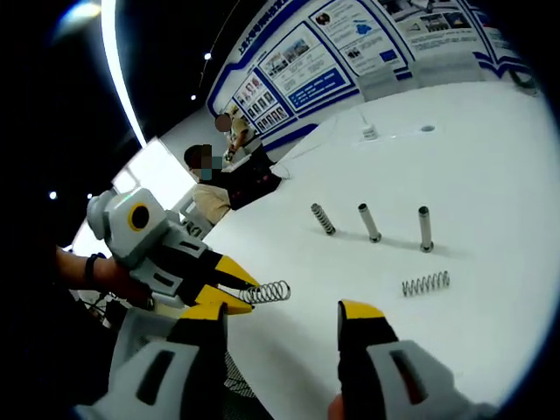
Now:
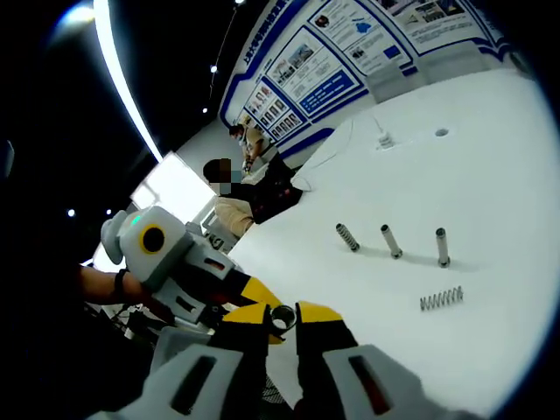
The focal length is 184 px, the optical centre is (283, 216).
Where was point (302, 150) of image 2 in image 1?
[285, 144]
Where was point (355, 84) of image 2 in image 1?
[347, 83]
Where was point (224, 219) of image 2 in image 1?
[201, 206]
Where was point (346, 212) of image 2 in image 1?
[323, 197]
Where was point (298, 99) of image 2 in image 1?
[287, 93]
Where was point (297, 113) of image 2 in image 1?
[285, 107]
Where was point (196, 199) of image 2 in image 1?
[176, 187]
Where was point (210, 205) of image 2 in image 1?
[189, 193]
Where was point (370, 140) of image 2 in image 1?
[354, 132]
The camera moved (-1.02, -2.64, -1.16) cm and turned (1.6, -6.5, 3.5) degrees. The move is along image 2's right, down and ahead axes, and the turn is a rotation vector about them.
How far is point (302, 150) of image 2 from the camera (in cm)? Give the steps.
Match in image 1: (285, 144)
Lens distortion: small
Without the rotation = (285, 144) rotated by (-1.6, 6.5, -3.5) degrees = (302, 149)
Parallax in y = 149 - 150 = -1 px, too small to triangulate
Estimated depth ≈ 341.4 cm
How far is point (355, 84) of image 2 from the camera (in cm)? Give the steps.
Match in image 1: (347, 83)
Lens distortion: too large to triangulate
Estimated depth ≈ 166.1 cm
